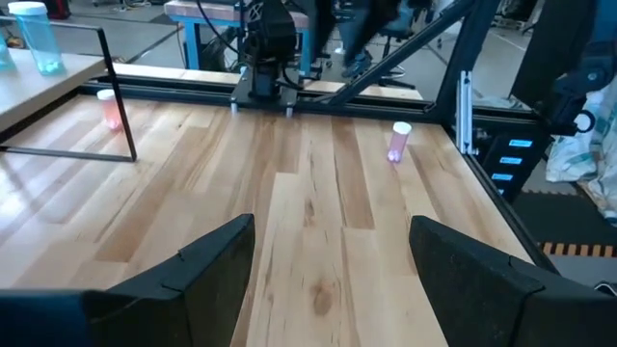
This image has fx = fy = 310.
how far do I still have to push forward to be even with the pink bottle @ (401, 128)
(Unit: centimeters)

37.9 centimeters

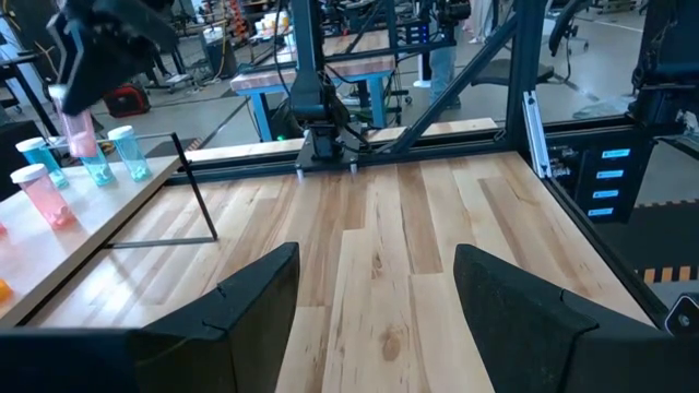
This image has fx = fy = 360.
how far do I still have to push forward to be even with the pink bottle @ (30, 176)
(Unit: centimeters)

22.4 centimeters

